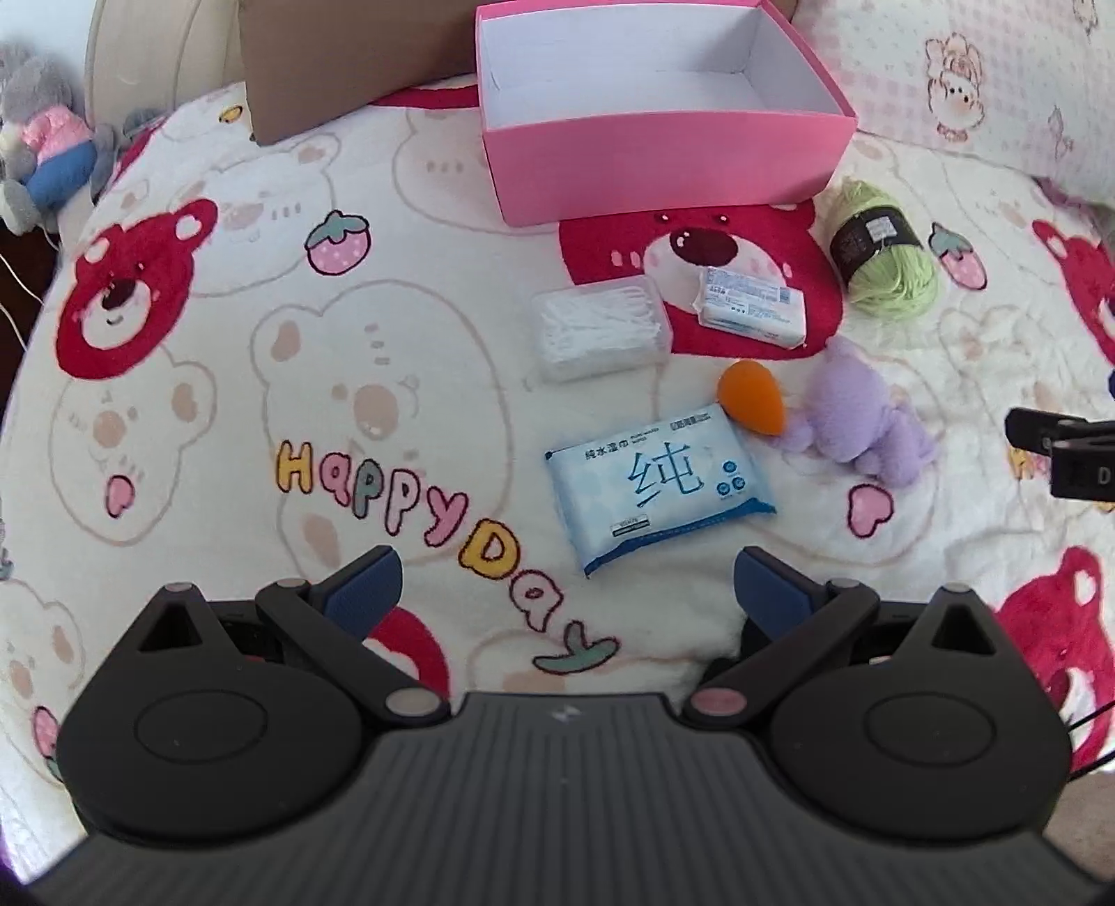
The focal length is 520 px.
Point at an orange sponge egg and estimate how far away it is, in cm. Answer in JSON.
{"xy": [753, 401], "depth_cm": 31.4}
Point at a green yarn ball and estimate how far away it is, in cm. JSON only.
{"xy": [886, 257], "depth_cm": 31.0}
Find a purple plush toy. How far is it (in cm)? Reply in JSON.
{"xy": [857, 433], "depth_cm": 29.7}
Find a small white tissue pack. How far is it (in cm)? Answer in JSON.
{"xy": [753, 313], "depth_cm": 34.3}
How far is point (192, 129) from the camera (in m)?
0.465
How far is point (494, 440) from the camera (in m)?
0.334
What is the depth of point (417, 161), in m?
0.427
